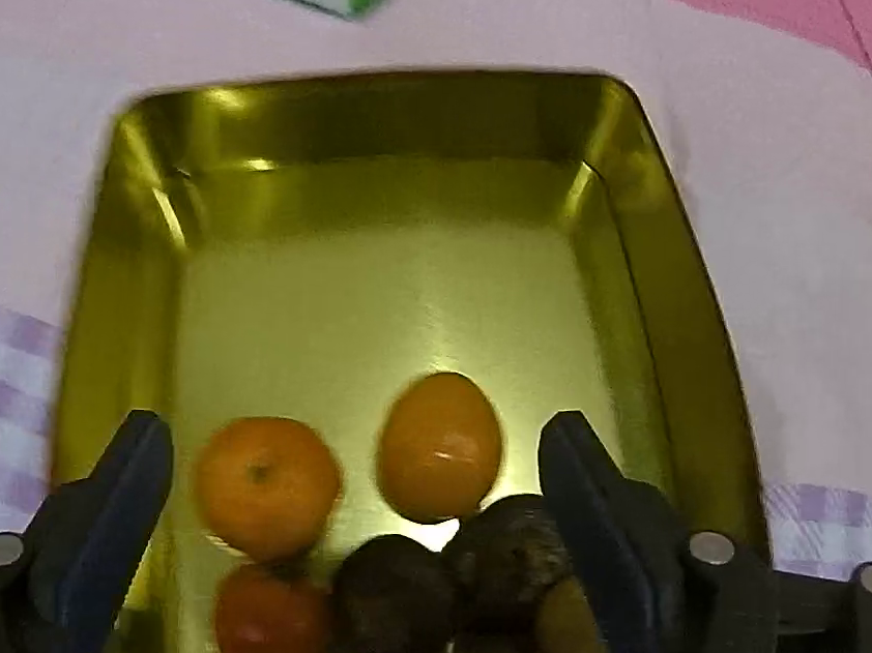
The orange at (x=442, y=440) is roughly 33 millimeters across.
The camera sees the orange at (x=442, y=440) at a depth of 159 millimeters.
